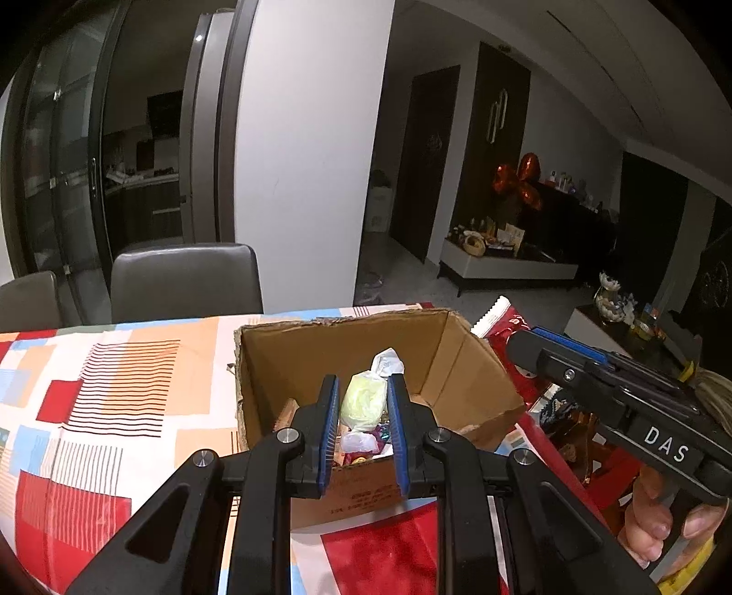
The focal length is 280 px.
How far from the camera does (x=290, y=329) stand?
0.254m

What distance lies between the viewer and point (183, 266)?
0.503m

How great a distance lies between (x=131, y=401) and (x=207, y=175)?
3.673ft

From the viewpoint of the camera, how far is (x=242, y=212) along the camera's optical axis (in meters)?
1.090

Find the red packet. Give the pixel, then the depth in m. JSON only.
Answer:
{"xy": [501, 323], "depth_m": 0.141}

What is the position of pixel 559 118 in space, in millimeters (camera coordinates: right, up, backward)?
(2141, 2099, -1940)

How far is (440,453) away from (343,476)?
4.14 inches

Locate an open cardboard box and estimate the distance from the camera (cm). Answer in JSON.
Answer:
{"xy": [458, 366], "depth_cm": 31.0}

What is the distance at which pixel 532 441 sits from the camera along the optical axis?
0.326 meters

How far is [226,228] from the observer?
1.103 m

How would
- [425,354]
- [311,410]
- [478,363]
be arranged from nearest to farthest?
[311,410], [478,363], [425,354]

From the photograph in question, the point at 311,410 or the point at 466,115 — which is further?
the point at 466,115

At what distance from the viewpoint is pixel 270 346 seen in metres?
0.255

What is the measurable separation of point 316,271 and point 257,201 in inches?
18.01

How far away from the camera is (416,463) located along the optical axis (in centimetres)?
7.0

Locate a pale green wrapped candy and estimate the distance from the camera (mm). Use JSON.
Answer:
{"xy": [364, 400], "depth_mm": 117}

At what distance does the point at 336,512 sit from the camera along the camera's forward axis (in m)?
0.200

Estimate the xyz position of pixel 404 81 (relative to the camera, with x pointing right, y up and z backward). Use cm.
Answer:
(50.9, 278.1, -253.6)

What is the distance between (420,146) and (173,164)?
9.368 feet

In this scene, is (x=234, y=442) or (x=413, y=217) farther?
(x=413, y=217)

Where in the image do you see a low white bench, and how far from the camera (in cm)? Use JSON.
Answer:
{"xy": [508, 265], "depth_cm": 227.9}
